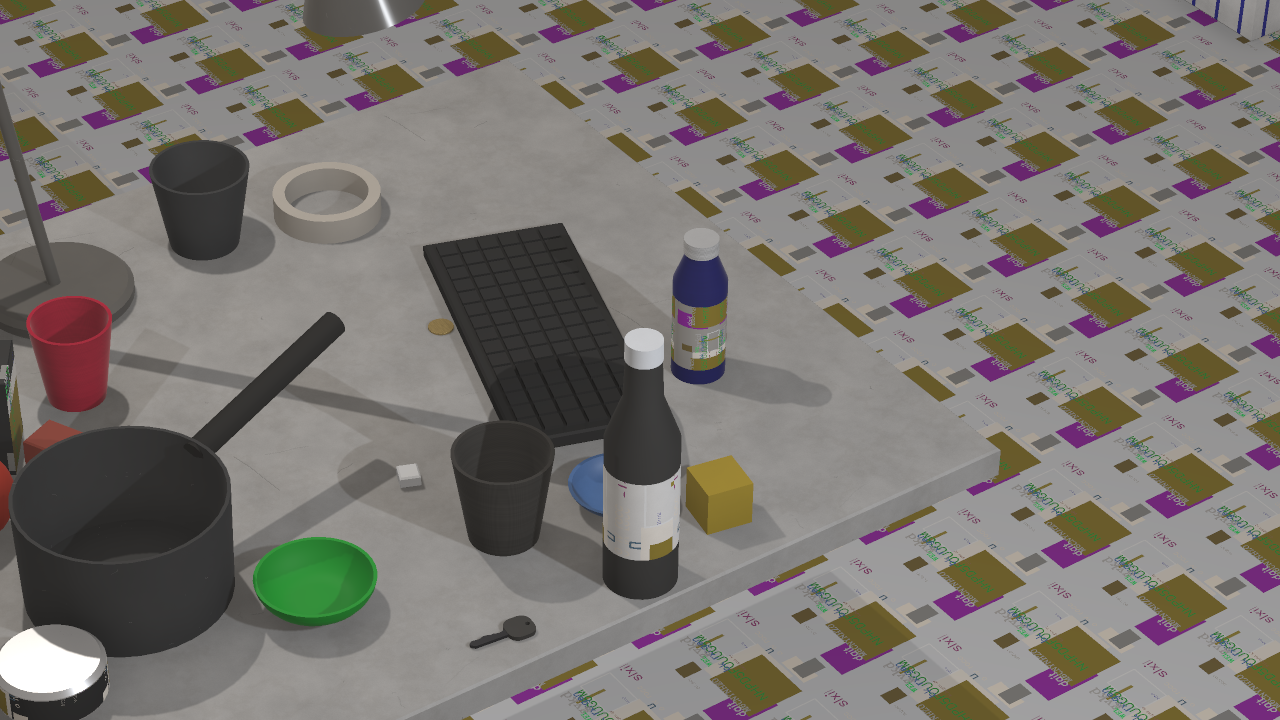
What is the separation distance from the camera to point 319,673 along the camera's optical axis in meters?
2.555

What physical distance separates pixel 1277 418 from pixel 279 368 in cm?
187.8

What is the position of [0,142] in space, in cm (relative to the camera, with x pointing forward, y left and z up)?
(467.9, 89.3, 30.4)

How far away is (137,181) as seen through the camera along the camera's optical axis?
4.604m

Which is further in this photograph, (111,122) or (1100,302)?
(111,122)

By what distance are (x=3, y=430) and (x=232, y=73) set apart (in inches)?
85.45

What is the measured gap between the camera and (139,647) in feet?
8.407

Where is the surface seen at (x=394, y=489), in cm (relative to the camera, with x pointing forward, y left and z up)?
(273.6, 20.0, -10.6)

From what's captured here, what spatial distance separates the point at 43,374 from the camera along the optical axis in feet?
9.175

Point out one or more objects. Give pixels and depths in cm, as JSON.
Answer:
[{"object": "keyboard", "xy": [534, 329], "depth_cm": 288.7}, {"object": "key", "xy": [510, 630], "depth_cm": 259.2}]

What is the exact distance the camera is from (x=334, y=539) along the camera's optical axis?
2.641 m

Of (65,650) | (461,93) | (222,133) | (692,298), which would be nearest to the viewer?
(65,650)

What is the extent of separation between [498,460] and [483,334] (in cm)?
21.8

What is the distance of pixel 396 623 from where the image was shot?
260.2cm

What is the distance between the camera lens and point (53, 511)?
2.650 metres

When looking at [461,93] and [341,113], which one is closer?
[461,93]

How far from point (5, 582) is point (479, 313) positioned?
49.9 centimetres

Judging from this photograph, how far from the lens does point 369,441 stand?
2.786 metres
